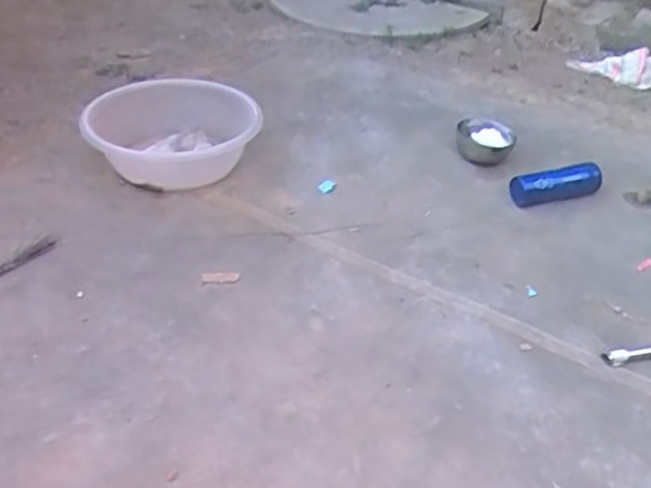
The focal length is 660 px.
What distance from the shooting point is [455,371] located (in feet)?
2.99

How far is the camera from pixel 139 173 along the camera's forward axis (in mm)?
1250

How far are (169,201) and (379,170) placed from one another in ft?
1.37

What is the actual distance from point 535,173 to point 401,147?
278 mm

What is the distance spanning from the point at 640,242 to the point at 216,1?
1821 mm

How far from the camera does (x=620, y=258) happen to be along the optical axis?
44.27 inches

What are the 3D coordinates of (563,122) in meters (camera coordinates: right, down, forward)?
(0.545, -0.279, 1.514)

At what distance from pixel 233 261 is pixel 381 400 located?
0.35m

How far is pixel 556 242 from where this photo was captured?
1160 millimetres

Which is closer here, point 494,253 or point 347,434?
point 347,434

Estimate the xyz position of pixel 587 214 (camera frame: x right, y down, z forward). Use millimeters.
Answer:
(481, -55, 1215)

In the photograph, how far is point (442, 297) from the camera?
40.72 inches

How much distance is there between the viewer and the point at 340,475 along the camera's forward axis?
77.4 centimetres

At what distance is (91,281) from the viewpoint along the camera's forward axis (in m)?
1.02

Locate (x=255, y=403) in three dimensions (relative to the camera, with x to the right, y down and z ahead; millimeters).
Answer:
(-91, 207, 860)

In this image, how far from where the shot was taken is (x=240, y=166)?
1391 millimetres

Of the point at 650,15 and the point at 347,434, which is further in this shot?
the point at 650,15

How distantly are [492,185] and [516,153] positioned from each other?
112 mm

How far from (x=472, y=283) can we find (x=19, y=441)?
67.9 centimetres

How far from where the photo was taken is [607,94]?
165.4cm

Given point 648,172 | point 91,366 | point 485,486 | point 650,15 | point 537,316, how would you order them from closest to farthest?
point 485,486, point 91,366, point 537,316, point 648,172, point 650,15

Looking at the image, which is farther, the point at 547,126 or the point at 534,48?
the point at 534,48

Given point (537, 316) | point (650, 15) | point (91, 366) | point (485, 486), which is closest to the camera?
point (485, 486)
